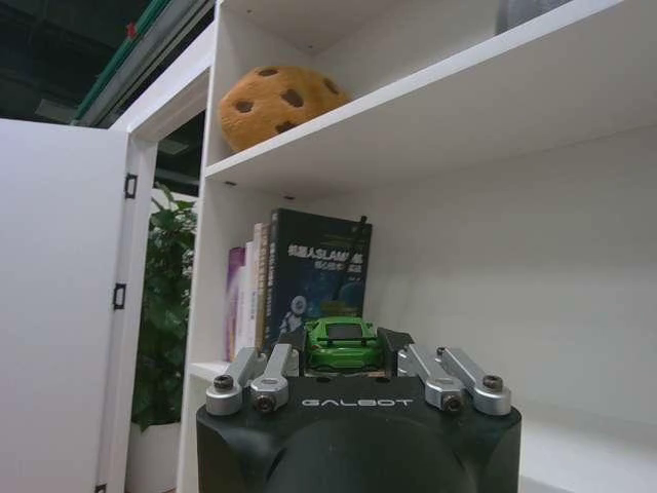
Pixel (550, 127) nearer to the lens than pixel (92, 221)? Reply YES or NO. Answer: YES
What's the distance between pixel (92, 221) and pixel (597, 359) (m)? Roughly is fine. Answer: Roughly 2.0 meters in a straight line.
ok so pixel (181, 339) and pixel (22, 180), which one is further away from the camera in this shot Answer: I think pixel (181, 339).
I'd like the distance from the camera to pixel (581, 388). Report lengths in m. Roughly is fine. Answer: 0.5 meters.
